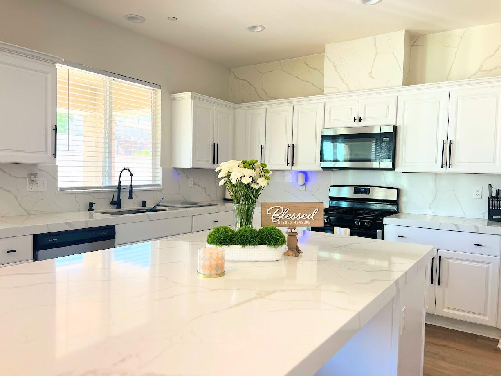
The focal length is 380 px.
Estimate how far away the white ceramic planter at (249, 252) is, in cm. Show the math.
Opposite edges: (224, 252), (284, 252)
True span ~ 25.4 cm
Span in pixels = 284 - 224 = 60 px
Depth = focal length * true span / span in pixels = 380 * 25.4 / 60 = 160.9 cm
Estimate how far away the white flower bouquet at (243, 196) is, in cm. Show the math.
Opposite edges: (242, 159), (242, 226)
True span ~ 29.6 cm
Span in pixels = 226 - 159 = 67 px
Depth = focal length * true span / span in pixels = 380 * 29.6 / 67 = 167.9 cm
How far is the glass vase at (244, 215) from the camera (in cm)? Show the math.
Opposite edges: (237, 203), (237, 229)
True span ~ 11.3 cm
Span in pixels = 229 - 203 = 26 px
Depth = focal length * true span / span in pixels = 380 * 11.3 / 26 = 165.2 cm
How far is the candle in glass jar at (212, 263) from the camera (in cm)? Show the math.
Opposite edges: (211, 246), (211, 277)
True span ~ 11.4 cm
Span in pixels = 277 - 246 = 31 px
Depth = focal length * true span / span in pixels = 380 * 11.4 / 31 = 139.7 cm
